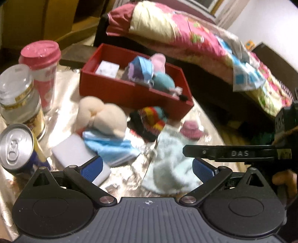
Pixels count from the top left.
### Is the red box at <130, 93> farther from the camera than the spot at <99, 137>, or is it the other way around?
The red box at <130, 93> is the farther one.

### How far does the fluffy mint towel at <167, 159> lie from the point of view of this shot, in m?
Depth: 0.250m.

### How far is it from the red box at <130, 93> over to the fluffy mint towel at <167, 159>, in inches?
Somewhere around 6.5in.

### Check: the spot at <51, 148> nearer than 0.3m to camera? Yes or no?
Yes.

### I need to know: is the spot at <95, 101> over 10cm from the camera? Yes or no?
Yes.

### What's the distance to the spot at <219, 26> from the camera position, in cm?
I'd estimate 211.9cm.

